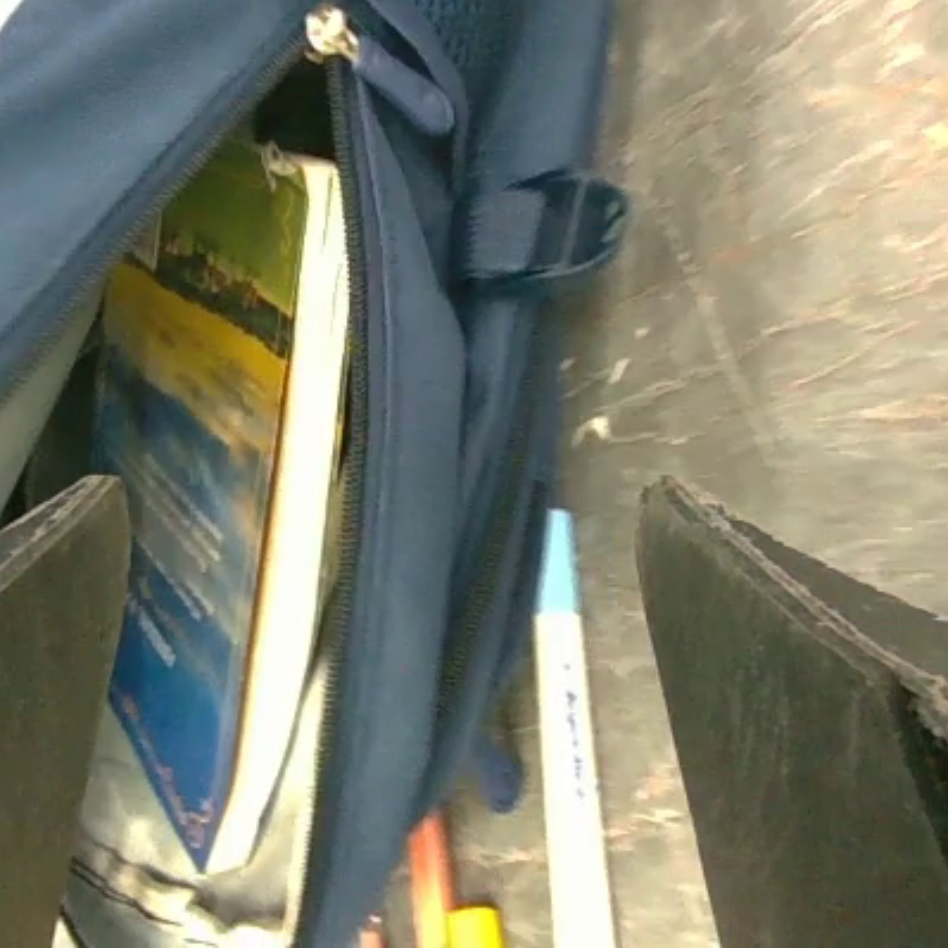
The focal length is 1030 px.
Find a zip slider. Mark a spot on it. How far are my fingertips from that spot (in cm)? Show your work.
Where the fingertips would meet: pixel (382, 497), depth ≈ 15.0 cm
Zip slider: pixel (402, 86), depth ≈ 23.3 cm
Forward = object depth − fingertip depth = 23.3 − 15.0 = 8.3 cm
Right of the fingertips ≈ 0.4 cm
Down from the fingertips ≈ -8.4 cm
Total distance = √(forward² + right² + down²) = √(8.3² + 0.4² + (-8.4)²) = 11.8 cm
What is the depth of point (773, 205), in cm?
28.4
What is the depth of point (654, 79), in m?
0.329
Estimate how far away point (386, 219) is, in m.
0.227
